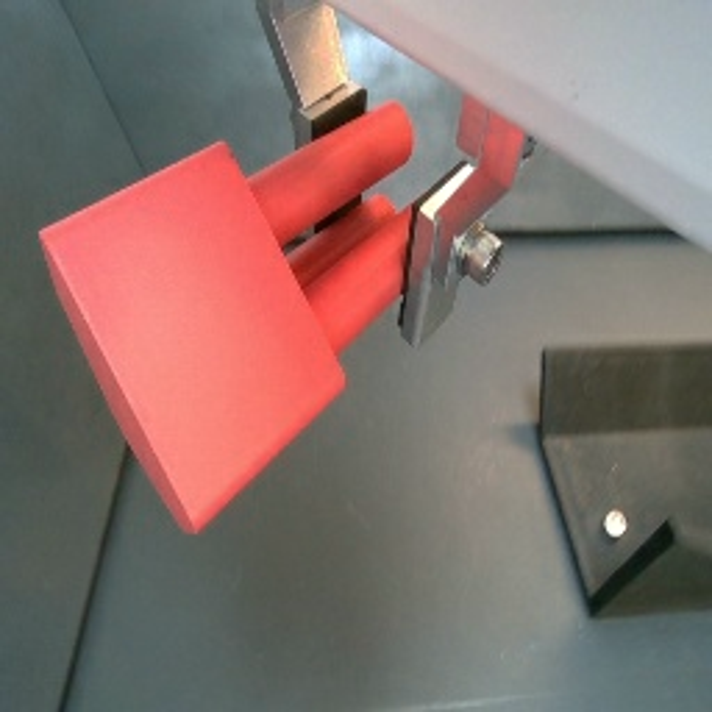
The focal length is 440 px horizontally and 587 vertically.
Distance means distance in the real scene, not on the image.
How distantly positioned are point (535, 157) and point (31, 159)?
1.174ft

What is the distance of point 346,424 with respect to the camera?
10.68 inches

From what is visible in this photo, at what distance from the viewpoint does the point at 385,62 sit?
340mm

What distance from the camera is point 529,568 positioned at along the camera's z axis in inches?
9.00

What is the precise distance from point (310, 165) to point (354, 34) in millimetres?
259

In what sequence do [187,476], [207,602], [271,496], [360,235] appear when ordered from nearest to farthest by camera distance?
[187,476] → [360,235] → [207,602] → [271,496]

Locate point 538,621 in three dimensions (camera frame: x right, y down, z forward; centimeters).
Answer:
(9.5, 9.9, 21.6)

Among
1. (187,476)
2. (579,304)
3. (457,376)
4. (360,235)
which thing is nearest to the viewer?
(187,476)

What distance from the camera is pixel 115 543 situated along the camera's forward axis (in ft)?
0.760

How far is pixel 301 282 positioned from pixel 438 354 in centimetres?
19.1

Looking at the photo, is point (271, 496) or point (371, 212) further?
point (271, 496)

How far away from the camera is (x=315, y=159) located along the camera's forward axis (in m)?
0.126

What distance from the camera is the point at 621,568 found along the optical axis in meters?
0.193

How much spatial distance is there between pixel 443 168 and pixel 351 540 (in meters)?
0.232

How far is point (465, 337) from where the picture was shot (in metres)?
0.309

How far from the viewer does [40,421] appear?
0.719ft

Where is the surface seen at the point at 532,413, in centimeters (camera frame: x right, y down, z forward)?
(11.8, 2.6, 27.7)

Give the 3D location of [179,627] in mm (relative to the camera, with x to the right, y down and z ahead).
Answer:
(-82, 99, 212)

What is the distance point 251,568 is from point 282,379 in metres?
0.154

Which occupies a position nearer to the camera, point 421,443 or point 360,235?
point 360,235

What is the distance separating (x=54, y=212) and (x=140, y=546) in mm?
161

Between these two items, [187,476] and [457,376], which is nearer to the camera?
[187,476]

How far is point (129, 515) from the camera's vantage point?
0.239 metres
